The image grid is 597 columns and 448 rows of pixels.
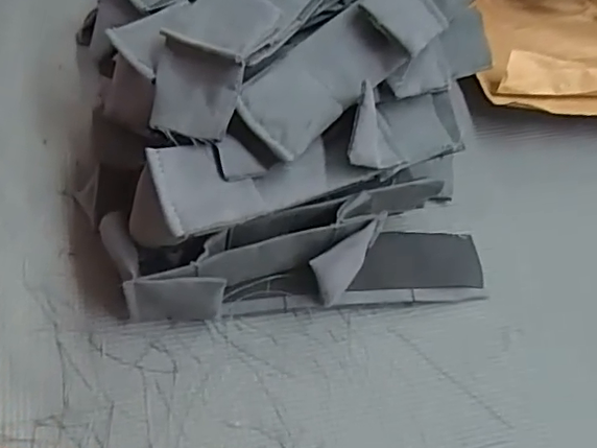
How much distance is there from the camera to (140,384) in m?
0.340

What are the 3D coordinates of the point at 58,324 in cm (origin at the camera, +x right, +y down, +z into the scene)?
(-13.7, 5.7, 34.9)

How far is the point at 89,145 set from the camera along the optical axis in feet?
1.339

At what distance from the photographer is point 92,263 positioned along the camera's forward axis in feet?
1.218

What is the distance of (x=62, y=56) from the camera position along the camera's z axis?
1.493 feet

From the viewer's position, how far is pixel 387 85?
359mm

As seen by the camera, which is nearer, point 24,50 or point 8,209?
point 8,209

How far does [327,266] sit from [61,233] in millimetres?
173

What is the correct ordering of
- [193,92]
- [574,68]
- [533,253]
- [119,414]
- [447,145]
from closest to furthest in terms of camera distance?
1. [193,92]
2. [119,414]
3. [447,145]
4. [574,68]
5. [533,253]

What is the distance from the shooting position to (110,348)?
0.347 metres

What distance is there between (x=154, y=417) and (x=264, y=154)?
0.152 meters

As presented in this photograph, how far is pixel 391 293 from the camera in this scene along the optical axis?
0.382 metres

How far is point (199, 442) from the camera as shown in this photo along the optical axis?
33.1 cm

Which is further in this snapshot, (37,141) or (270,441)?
(37,141)

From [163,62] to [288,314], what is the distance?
0.545 feet

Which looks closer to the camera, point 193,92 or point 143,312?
point 193,92

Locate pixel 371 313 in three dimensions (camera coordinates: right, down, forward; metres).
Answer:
(0.044, 0.054, 0.380)

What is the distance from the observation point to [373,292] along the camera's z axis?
376 mm

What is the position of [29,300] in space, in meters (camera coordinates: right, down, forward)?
(-0.158, 0.045, 0.357)

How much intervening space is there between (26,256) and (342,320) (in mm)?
198

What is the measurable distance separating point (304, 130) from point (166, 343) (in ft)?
0.476

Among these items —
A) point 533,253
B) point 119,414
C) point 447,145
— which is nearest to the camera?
point 119,414

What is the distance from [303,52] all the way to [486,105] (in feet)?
0.635
